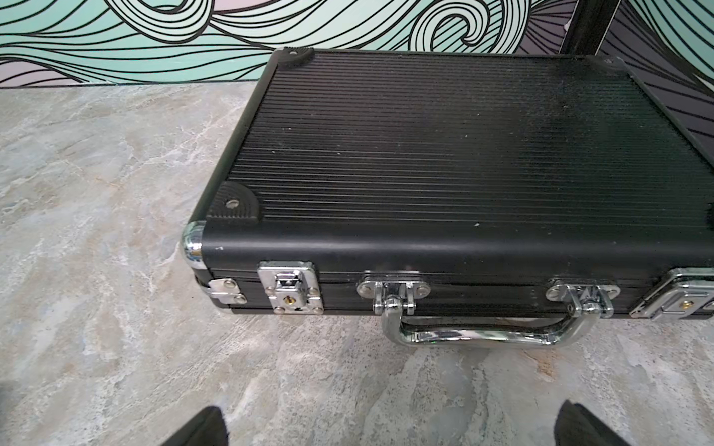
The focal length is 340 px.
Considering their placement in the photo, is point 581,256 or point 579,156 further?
point 579,156

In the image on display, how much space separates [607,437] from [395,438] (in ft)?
0.353

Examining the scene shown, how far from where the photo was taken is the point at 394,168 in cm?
18.8

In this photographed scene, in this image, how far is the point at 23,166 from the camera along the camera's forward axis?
0.941 feet

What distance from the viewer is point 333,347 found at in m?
0.189

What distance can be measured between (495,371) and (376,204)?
0.354 ft

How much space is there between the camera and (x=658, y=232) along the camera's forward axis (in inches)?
6.22

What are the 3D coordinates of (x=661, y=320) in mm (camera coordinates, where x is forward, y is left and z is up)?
(196, -190, -57)

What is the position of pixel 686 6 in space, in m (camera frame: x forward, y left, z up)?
(0.292, -0.301, 0.184)

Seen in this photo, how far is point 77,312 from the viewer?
0.670ft

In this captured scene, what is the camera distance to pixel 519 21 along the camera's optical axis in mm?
408

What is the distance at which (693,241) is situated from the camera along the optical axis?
154 millimetres

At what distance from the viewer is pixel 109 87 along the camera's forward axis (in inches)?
14.54

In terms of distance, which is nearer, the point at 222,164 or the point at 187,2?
the point at 222,164

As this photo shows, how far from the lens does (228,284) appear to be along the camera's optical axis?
180 millimetres

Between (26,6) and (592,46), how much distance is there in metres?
0.631

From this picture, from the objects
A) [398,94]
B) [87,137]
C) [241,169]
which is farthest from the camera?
[87,137]

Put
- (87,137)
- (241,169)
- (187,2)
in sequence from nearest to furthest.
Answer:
(241,169), (87,137), (187,2)

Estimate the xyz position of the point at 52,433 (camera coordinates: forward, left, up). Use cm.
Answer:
(16.4, 14.0, -9.1)

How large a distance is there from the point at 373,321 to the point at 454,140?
0.113m

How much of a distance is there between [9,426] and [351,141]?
0.210 metres

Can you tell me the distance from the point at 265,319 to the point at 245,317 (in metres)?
0.012

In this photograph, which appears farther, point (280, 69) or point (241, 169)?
point (280, 69)
